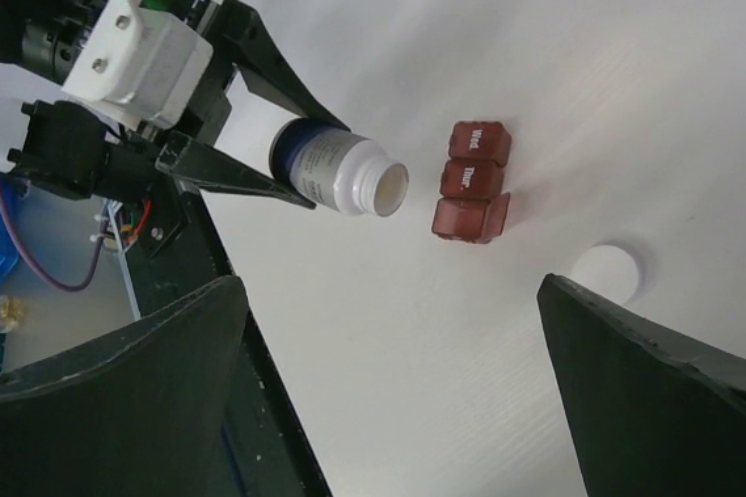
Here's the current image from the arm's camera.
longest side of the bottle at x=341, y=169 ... 93 millimetres
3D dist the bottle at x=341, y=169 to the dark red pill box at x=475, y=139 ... 109 millimetres
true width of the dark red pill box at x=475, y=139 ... 28 millimetres
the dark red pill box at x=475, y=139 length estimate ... 42 millimetres
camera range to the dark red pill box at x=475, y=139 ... 364 millimetres
